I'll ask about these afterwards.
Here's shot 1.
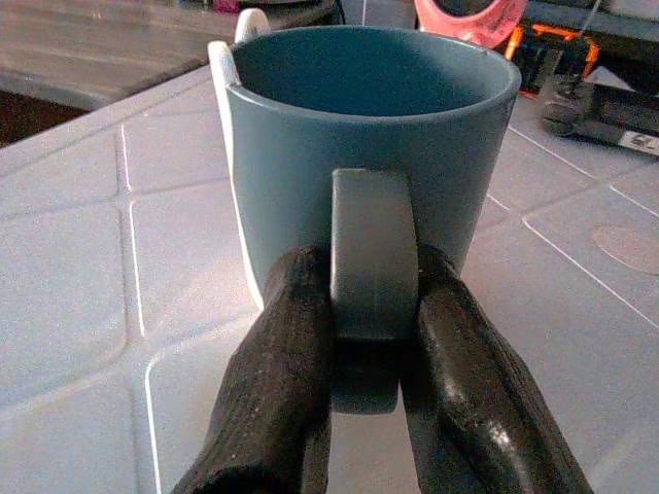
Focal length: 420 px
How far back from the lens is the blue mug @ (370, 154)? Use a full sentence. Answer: The distance between the lens and the blue mug @ (370, 154) is 3 inches.
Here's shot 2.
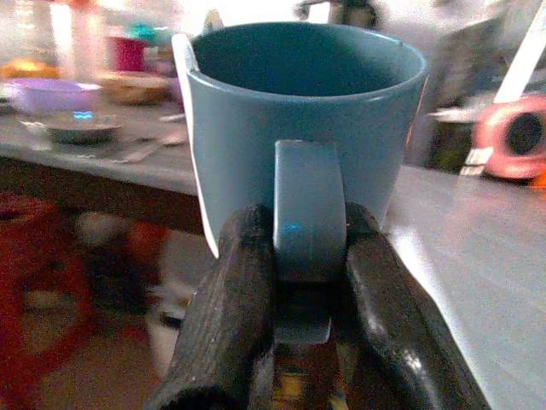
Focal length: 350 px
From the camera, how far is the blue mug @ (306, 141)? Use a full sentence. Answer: The estimated depth of the blue mug @ (306, 141) from the camera is 3 inches.
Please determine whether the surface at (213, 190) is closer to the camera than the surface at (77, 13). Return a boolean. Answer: True
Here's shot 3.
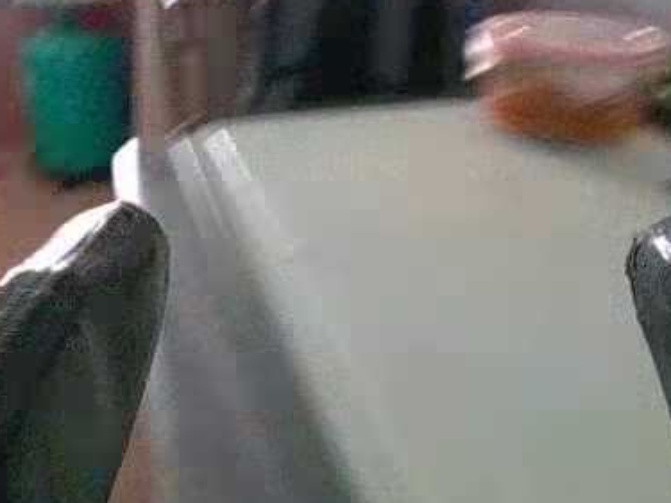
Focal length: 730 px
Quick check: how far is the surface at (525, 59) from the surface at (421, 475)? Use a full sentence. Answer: Measured in 3D, the distance from the surface at (525, 59) to the surface at (421, 475) is 11 inches.
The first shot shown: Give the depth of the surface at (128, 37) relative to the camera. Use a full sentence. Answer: The scene depth at the surface at (128, 37) is 19 inches.
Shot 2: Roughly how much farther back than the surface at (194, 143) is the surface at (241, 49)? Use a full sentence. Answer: Along the viewing axis, the surface at (241, 49) lies beyond the surface at (194, 143) by 1 inch.
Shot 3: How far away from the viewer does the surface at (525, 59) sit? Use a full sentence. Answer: The z-distance from the camera to the surface at (525, 59) is 15 inches.
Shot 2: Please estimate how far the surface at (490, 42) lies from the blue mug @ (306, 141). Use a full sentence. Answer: The surface at (490, 42) and the blue mug @ (306, 141) sit about 38 inches from each other.
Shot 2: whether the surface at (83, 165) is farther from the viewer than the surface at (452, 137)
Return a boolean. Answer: False
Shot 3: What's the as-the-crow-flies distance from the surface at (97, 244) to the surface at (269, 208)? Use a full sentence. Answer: As the crow flies, the surface at (97, 244) to the surface at (269, 208) is 9 inches.
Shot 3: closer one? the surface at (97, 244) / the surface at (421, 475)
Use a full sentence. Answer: Of the surface at (97, 244) and the surface at (421, 475), the one in front from the camera's view is the surface at (97, 244).
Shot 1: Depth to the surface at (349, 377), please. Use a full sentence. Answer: The distance from the camera to the surface at (349, 377) is 3 inches.
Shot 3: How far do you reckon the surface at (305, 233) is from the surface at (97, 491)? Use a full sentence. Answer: A straight line from the surface at (305, 233) to the surface at (97, 491) would be 9 inches long.
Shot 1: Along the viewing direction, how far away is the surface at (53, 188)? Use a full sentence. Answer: Relative to the camera, the surface at (53, 188) sits at a depth of 8 inches.
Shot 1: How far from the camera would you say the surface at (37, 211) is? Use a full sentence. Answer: From the look of it, the surface at (37, 211) is 8 inches from the camera.
